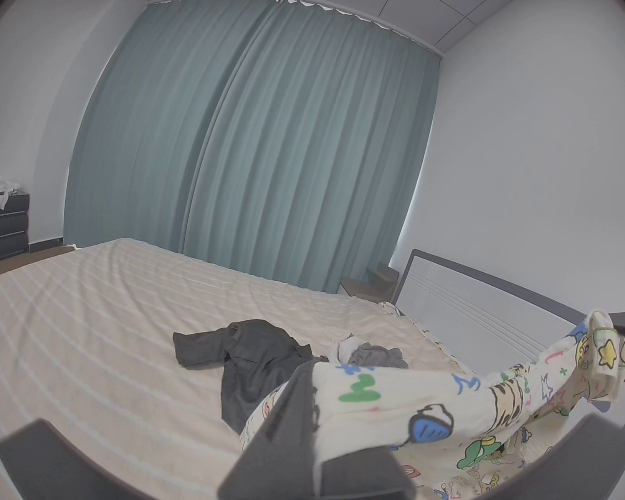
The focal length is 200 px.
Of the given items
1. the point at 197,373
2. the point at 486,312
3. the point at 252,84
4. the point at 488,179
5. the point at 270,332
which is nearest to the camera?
the point at 197,373

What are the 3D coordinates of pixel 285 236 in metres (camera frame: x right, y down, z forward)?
(-0.203, -0.102, 1.502)

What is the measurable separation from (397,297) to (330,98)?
160.1 cm

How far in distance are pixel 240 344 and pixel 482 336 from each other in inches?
36.07

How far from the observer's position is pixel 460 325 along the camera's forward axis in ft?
2.453

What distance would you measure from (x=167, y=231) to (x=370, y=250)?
167.4cm

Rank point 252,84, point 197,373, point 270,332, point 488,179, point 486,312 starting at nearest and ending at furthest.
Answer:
1. point 197,373
2. point 270,332
3. point 486,312
4. point 488,179
5. point 252,84

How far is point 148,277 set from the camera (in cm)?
73.7

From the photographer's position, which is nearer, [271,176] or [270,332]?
[270,332]

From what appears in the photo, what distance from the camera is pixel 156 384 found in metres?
0.313

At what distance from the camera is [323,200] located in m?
1.452

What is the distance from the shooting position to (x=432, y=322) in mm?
930

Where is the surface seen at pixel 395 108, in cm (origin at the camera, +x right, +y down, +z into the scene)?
(69.2, -120.9, 141.1)

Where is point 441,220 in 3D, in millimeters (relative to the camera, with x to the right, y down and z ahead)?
(824, -200, 1131)

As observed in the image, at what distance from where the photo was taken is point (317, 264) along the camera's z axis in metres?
1.575

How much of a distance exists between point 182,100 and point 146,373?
72.79 inches

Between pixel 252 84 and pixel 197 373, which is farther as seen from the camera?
pixel 252 84

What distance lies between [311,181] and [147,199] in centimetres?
135.1

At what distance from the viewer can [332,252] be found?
5.128 ft

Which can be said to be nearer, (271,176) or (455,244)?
(455,244)

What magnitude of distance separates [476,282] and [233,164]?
166.5 centimetres

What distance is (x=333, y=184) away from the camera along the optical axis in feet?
4.827

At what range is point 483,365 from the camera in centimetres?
55.2
